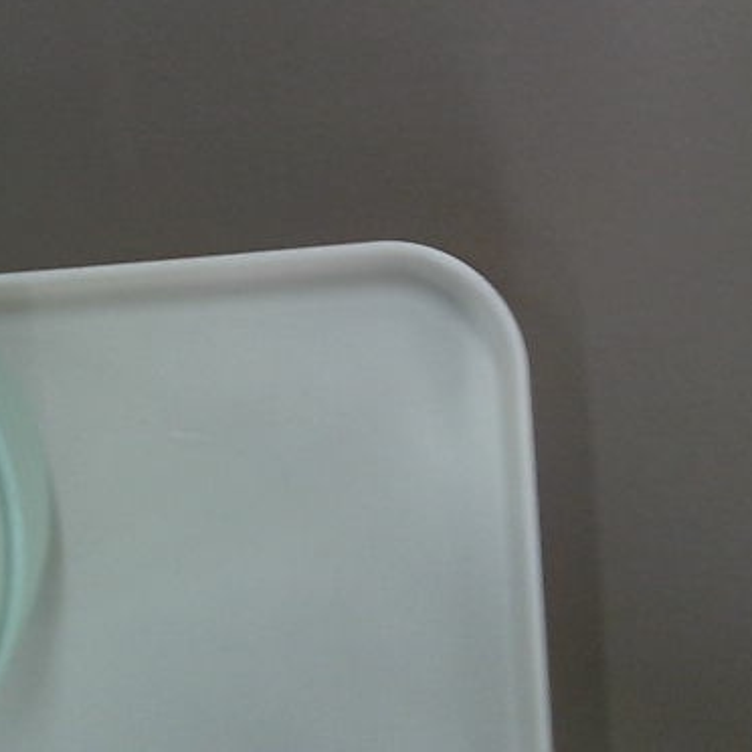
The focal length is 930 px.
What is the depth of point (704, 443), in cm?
23.7
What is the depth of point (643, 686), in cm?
24.2
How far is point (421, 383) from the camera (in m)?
0.24
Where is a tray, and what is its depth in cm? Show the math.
Location: (294, 565)
Opposite edges: (58, 524), (532, 492)
Span in the image = √((532 − 58)² + (524 − 492)²) = 475 px
Real span ≈ 12.8 cm
Distance = focal length × real span ÷ span in the image = 930 × 12.8 ÷ 475 = 25.1 cm
